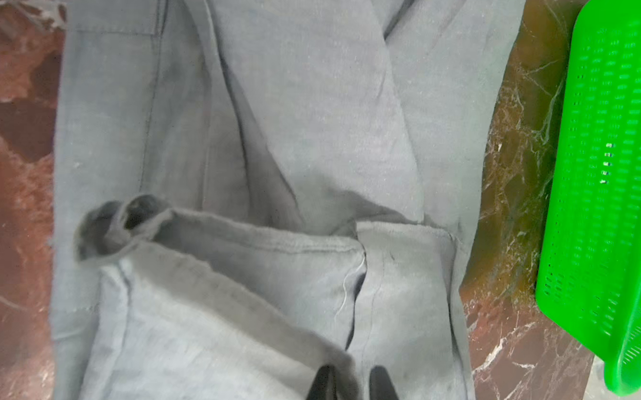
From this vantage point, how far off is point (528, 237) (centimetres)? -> 31.5 centimetres
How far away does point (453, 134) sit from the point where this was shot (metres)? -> 0.229 metres
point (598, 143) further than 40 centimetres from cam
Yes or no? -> No
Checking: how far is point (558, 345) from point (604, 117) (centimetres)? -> 29.9 centimetres
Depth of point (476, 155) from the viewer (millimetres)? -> 249 millimetres
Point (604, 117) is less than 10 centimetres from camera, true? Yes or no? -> No
